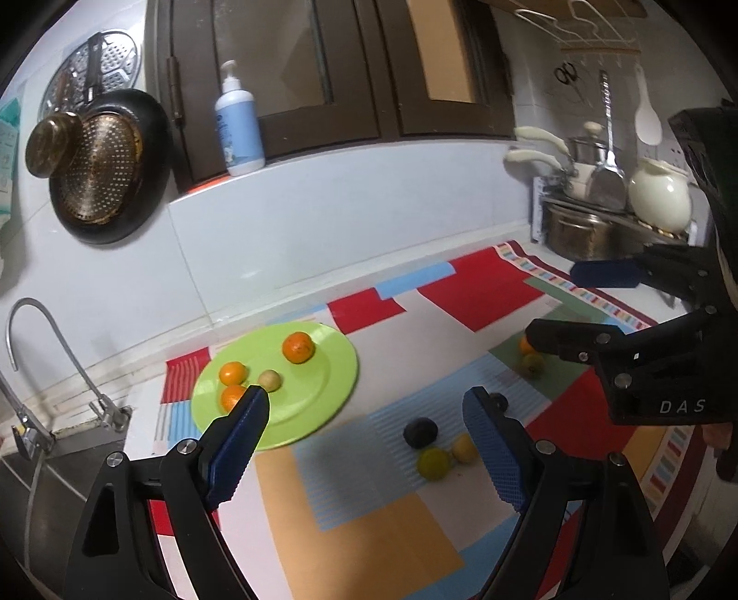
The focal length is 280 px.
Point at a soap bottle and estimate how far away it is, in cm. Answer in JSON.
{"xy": [236, 119], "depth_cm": 29.1}
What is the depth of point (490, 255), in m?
0.523
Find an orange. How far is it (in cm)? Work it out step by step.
Pixel: (298, 346)
Edges: (284, 356), (311, 339)
Apparent size = √((311 − 284)² + (356 − 339)²) = 32 px
Physical size ≈ 4.1 cm
Distance from the camera = focal length × physical size / apparent size = 280 × 4.1 / 32 = 35.9 cm
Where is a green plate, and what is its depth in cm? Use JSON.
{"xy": [316, 388], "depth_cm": 31.1}
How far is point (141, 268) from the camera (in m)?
0.318
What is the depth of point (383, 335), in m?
0.385
